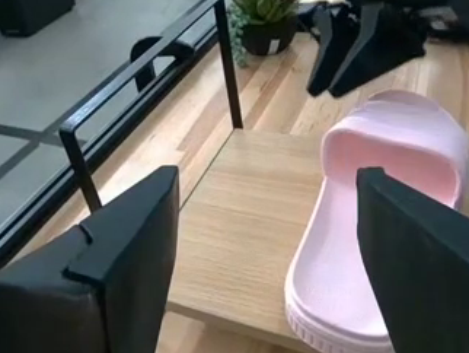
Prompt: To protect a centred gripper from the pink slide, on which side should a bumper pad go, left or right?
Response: right

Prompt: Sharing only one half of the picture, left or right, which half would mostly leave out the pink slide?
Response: left

